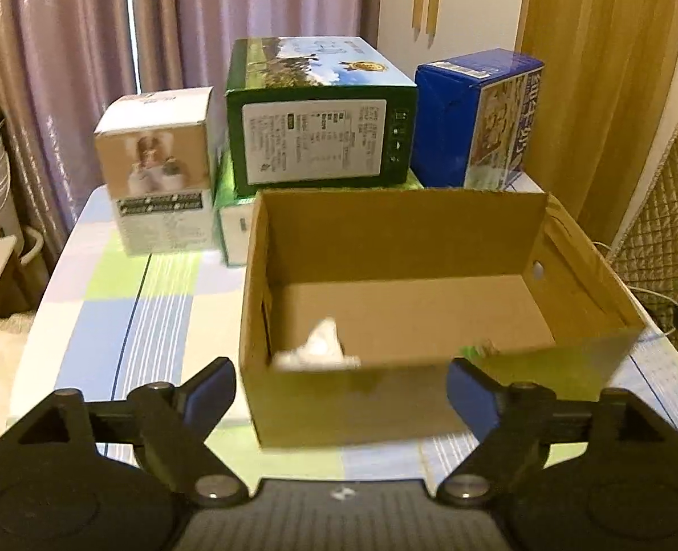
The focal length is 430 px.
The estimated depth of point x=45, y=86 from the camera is 1.107 meters.
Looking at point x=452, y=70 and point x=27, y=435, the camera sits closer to point x=27, y=435.
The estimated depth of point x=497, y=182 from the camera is 0.651 meters.
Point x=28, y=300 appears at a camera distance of 1.216 meters.
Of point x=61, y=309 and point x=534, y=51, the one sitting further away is point x=534, y=51.
